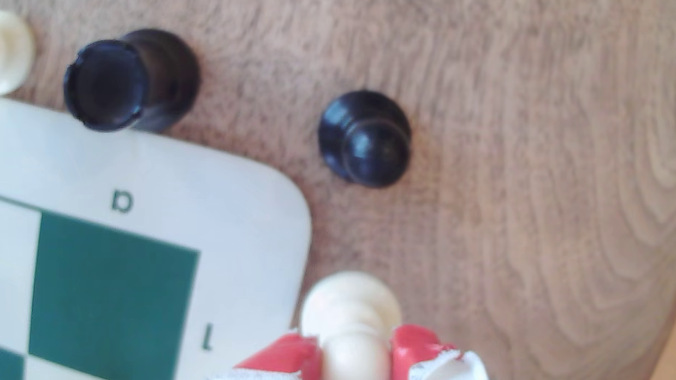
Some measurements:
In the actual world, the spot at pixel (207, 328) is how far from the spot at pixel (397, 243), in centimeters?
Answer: 4.5
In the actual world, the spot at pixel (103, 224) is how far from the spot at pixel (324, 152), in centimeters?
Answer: 5.0
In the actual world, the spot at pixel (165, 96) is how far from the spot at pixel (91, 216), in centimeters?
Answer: 3.7
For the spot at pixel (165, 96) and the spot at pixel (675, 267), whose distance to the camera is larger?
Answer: spot at pixel (675, 267)
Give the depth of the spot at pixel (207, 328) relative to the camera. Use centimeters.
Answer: 14.3
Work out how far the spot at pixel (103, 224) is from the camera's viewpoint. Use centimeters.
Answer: 13.8
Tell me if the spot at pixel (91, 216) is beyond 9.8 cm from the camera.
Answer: Yes.
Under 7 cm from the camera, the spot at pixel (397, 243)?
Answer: No.
